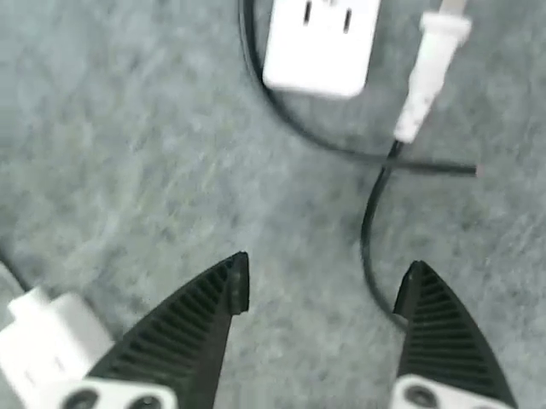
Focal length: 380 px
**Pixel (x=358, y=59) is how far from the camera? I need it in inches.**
4.8 in, roughly.

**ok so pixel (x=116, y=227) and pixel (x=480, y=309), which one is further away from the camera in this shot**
That would be pixel (x=480, y=309).

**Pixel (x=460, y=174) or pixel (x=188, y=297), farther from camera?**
Pixel (x=460, y=174) is further.

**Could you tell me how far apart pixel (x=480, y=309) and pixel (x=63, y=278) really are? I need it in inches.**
Roughly 7.0 in.

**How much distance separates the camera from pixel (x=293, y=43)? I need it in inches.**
About 4.7 in.

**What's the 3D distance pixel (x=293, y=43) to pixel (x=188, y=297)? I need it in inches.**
Close to 3.2 in.

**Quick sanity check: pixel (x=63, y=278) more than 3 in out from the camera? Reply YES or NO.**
YES

